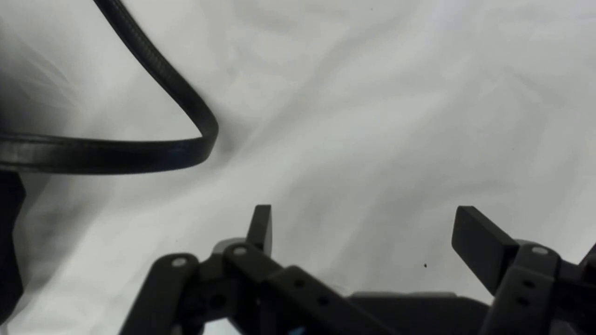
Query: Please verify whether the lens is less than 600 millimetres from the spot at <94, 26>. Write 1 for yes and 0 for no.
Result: 1
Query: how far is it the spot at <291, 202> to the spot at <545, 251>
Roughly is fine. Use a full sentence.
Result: In the real scene, the spot at <291, 202> and the spot at <545, 251> are separated by 160 millimetres, point to point.
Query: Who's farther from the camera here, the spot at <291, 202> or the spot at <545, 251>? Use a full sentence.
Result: Between the spot at <291, 202> and the spot at <545, 251>, the one lying at greater depth is the spot at <291, 202>.
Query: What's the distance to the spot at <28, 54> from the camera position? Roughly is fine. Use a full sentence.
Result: From the lens, the spot at <28, 54> is about 227 millimetres away.
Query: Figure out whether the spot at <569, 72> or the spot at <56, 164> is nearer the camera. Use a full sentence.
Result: Between the spot at <56, 164> and the spot at <569, 72>, the lens is nearest to the spot at <56, 164>.
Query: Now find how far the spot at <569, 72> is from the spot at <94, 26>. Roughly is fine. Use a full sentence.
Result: The distance of the spot at <94, 26> from the spot at <569, 72> is about 324 millimetres.
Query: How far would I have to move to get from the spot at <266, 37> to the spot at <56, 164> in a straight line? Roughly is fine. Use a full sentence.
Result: The distance of the spot at <266, 37> from the spot at <56, 164> is about 146 millimetres.
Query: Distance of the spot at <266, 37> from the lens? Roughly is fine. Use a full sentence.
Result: The distance from the camera to the spot at <266, 37> is 230 millimetres.
